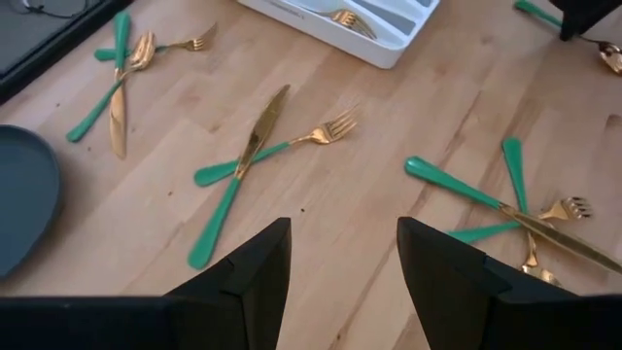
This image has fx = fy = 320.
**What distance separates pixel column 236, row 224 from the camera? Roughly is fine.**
Close to 33 cm.

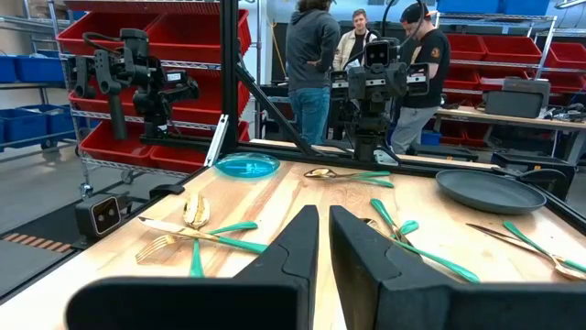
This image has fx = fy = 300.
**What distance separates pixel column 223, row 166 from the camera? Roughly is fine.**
Close to 69 cm.

